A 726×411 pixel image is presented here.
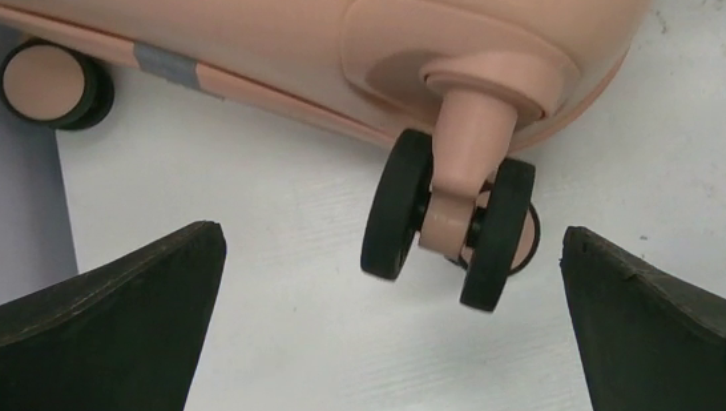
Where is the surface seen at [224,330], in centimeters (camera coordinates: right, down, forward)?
(-9.1, 8.2, 39.4)

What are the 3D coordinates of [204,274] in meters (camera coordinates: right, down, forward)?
(-0.037, 0.016, 0.139)

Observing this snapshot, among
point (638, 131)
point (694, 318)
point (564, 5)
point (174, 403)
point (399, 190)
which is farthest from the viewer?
point (638, 131)

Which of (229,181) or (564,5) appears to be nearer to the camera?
(564,5)

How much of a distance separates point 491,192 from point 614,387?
0.258ft

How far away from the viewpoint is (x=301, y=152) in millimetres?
391

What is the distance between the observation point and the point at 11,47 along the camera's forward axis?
416 millimetres

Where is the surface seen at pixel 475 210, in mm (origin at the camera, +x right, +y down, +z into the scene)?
(35, 2, 179)

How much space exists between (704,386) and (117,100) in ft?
1.363

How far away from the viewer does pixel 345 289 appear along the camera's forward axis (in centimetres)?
38.1

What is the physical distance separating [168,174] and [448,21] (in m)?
0.296

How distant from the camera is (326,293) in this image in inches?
15.09

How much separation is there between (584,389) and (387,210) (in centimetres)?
24.5

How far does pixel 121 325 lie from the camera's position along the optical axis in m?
0.102

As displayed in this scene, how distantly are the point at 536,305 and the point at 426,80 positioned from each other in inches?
9.11

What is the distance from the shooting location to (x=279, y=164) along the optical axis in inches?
15.47

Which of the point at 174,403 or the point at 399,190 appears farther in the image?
the point at 399,190

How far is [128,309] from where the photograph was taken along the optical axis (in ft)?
0.343

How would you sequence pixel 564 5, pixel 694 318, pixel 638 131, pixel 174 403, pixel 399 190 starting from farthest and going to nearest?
pixel 638 131, pixel 399 190, pixel 564 5, pixel 174 403, pixel 694 318

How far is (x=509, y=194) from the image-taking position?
0.174 metres

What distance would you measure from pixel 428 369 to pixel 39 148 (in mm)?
310

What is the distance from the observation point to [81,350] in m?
0.091

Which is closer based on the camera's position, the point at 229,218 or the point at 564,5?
the point at 564,5
